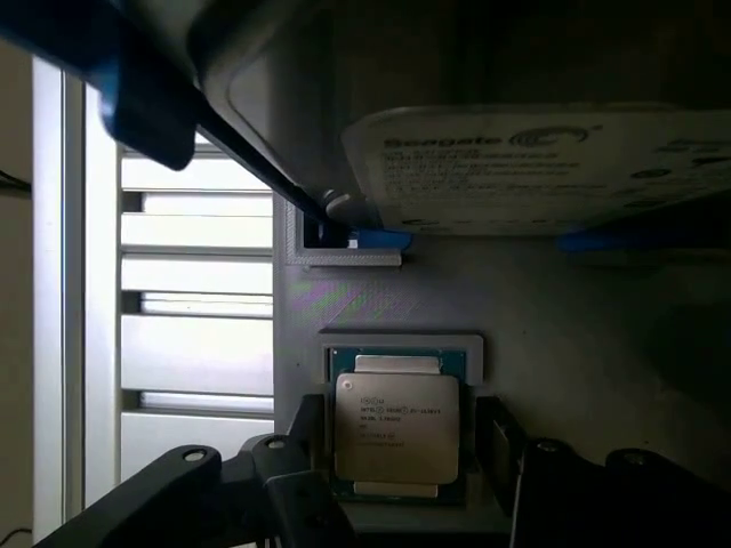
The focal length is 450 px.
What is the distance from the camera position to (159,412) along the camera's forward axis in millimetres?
177

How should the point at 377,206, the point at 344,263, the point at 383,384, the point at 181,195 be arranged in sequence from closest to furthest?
the point at 377,206 < the point at 344,263 < the point at 383,384 < the point at 181,195

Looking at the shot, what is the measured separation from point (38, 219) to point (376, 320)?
13.8cm

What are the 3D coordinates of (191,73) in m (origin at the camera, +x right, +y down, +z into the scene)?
(-0.015, -0.018, 0.040)

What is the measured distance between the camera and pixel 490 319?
16.0cm

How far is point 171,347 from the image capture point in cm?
17.6

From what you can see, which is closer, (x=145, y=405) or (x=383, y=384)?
(x=383, y=384)

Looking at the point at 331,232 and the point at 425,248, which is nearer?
the point at 331,232

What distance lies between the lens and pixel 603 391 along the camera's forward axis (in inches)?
6.22

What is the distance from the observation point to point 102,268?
17.7 centimetres

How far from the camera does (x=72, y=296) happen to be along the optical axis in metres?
0.179

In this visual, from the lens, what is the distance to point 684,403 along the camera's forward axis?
0.511ft

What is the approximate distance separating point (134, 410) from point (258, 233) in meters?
0.088

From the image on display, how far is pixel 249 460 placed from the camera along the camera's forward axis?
4.12 inches

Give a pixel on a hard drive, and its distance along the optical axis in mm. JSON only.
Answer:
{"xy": [537, 171], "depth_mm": 64}

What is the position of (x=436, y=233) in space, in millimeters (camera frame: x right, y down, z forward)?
(24, -15, 150)

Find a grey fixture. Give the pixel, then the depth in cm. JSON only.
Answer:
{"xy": [548, 320], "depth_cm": 15.8}

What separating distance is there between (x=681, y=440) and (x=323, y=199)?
0.153 m

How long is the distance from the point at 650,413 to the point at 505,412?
6.3cm
